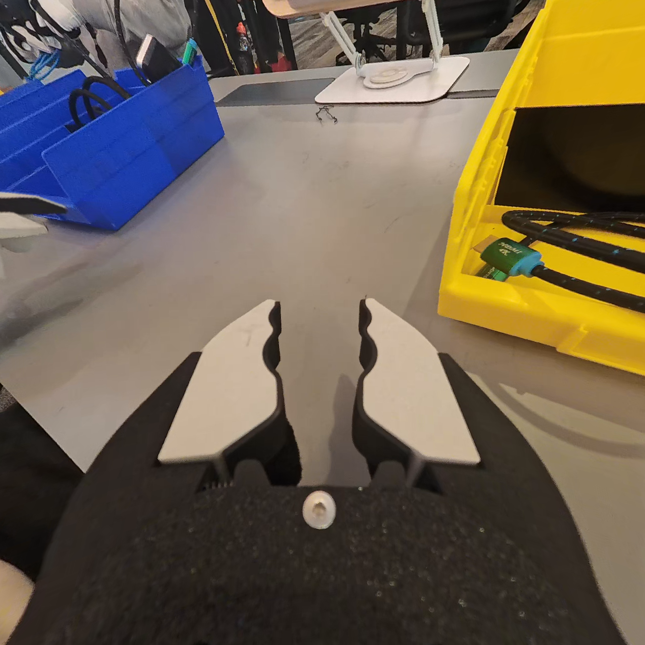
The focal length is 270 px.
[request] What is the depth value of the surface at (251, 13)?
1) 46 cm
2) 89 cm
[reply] 2
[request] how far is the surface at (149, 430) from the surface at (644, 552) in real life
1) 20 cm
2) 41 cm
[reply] 1
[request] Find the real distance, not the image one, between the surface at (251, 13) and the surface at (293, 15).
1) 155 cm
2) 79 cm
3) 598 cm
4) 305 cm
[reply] 2
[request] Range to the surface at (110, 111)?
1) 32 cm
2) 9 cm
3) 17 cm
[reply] 1
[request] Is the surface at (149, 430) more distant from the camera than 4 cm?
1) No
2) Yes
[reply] 2
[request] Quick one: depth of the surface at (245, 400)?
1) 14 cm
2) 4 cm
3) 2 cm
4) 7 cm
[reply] 4
